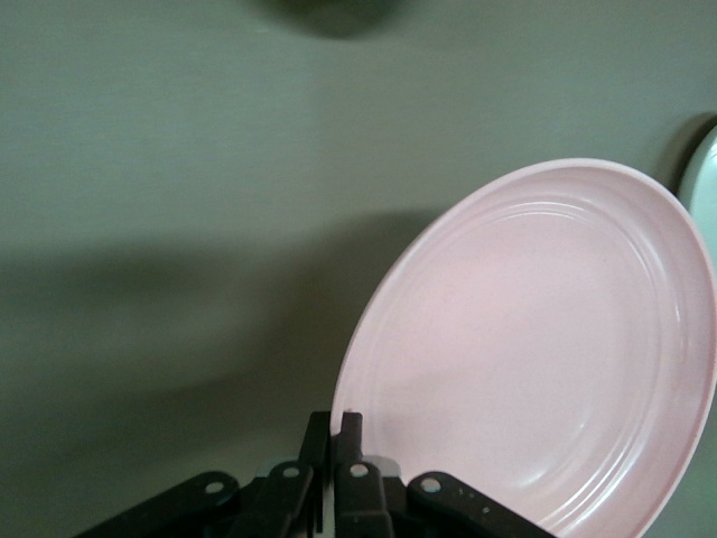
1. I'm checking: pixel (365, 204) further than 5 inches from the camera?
Yep
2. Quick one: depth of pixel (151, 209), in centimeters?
Its depth is about 20.8 centimeters.
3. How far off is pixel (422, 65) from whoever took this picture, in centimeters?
Depth: 26.0 centimeters.
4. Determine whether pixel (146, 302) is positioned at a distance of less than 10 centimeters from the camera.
Nope
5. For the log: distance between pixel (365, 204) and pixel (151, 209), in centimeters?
Around 11.5 centimeters.
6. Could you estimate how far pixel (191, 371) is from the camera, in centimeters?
I'd estimate 22.8 centimeters.
